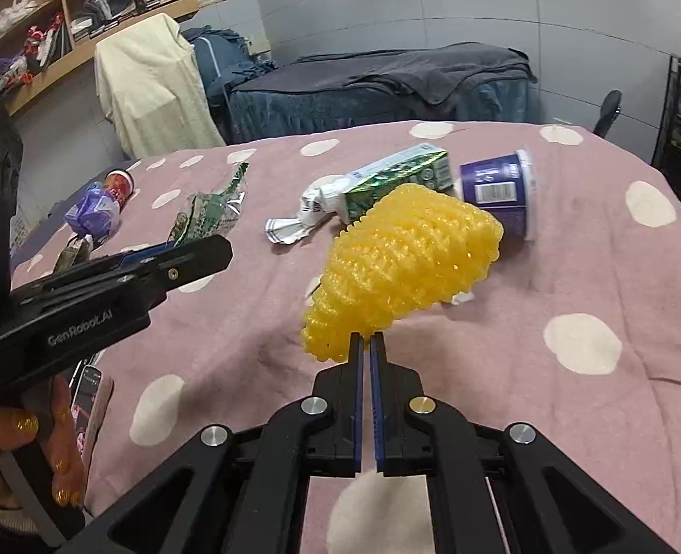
At what distance from the camera does the crumpled purple wrapper at (94, 211) appear?
(A) 0.488 metres
(B) 0.235 metres
-> (A)
Would you say the red-labelled can at (120, 184) or the purple paper cup at (501, 192) is farther from the camera?
(A) the purple paper cup
(B) the red-labelled can
-> (B)
Pixel (242, 458) or pixel (600, 185), farther from camera?
(A) pixel (600, 185)
(B) pixel (242, 458)
-> (A)
How far is it from pixel (250, 51) over to the crumpled purple wrapper at (94, 211)?
(A) 0.368 metres
(B) 1.289 metres
(C) 0.688 metres
(D) 2.415 metres
-> (D)
What's the length of the vector from the purple paper cup at (501, 192) to the red-labelled can at (120, 184)?
(A) 0.266 metres
(B) 1.317 metres
(C) 0.773 metres
(D) 0.454 metres
-> (C)
distance camera pixel (128, 324)
(A) 0.058 metres
(B) 0.088 metres
-> (B)
How far away from the viewer does pixel (389, 11) sit?
(A) 4.109 metres
(B) 7.504 metres
(C) 2.250 metres
(D) 1.232 metres
-> (D)
